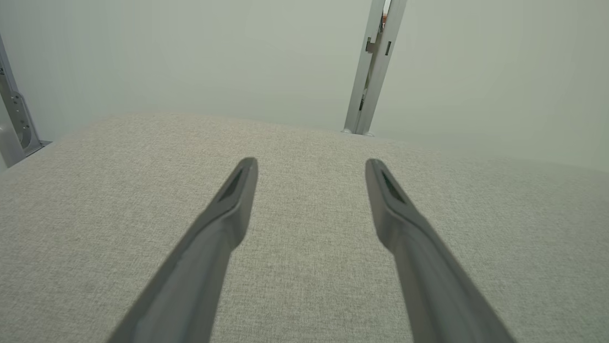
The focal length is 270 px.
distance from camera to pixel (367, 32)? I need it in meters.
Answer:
0.662 metres, roughly.
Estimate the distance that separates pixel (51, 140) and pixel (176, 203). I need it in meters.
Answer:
Just about 0.904 metres.
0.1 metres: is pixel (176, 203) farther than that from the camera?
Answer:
Yes.
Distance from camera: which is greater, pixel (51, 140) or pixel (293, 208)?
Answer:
That would be pixel (51, 140).
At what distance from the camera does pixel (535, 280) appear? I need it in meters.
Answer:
Maybe 0.251 metres.
